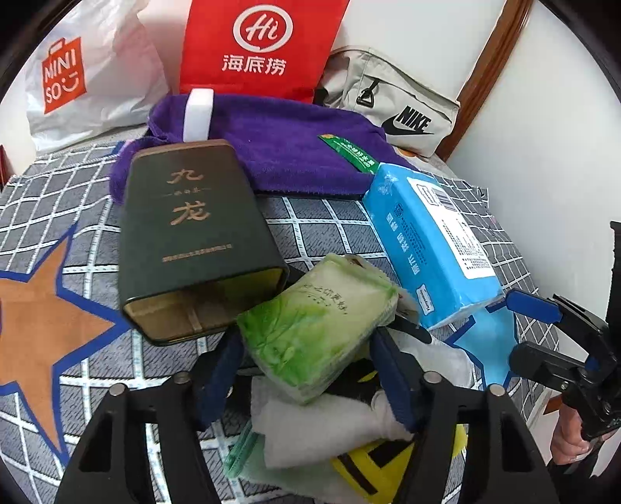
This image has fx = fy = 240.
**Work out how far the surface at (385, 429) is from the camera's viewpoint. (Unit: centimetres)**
Around 8.4 centimetres

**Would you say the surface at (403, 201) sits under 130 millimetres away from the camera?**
No

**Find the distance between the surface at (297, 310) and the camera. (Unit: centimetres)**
Around 11.0 centimetres

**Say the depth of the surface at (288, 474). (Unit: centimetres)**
Around 8.7 centimetres

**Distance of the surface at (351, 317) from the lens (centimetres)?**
Around 10.7 centimetres

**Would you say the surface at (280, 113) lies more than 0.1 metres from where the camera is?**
Yes

